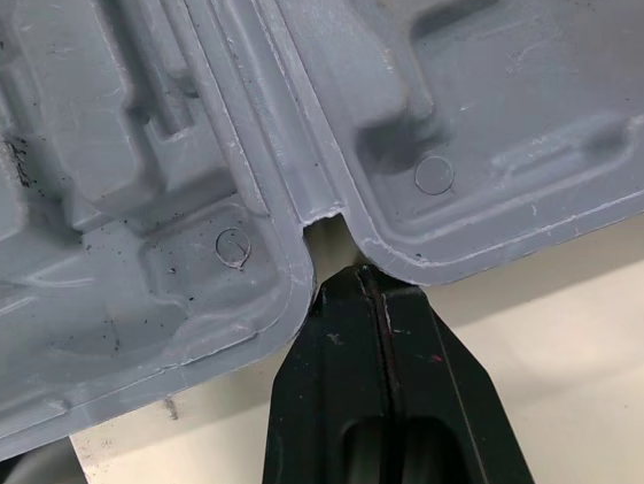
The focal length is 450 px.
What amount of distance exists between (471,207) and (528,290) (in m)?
0.025

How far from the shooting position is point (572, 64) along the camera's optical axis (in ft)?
0.295

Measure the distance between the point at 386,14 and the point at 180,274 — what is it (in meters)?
0.069

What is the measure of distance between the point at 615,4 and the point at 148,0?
94mm

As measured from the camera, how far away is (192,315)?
0.098 m

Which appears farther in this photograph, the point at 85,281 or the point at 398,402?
the point at 85,281

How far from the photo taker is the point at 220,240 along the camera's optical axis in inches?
3.84

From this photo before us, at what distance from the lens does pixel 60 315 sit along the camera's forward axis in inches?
4.20

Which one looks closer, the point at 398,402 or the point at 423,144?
the point at 398,402

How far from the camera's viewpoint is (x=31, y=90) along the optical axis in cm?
10.1

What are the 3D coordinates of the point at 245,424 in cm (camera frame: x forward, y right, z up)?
(10.5, -1.8, -4.3)

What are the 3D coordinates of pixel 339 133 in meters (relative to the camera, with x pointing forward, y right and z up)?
(0.083, 0.003, 0.020)

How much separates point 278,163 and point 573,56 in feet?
0.208

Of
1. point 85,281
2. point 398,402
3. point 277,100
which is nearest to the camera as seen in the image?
point 398,402

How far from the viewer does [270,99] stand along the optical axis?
0.274 ft

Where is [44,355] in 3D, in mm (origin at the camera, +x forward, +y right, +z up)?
(105, -65, -27)

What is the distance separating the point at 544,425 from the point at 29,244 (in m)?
0.121

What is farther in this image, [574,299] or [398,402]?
[574,299]

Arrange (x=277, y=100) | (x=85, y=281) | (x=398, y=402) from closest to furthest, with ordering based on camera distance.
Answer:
(x=398, y=402) → (x=277, y=100) → (x=85, y=281)

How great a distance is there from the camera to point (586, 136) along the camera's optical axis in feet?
0.286

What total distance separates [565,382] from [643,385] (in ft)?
0.052

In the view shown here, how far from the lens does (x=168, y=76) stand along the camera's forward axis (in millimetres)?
93

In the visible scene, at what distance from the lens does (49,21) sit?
95 millimetres
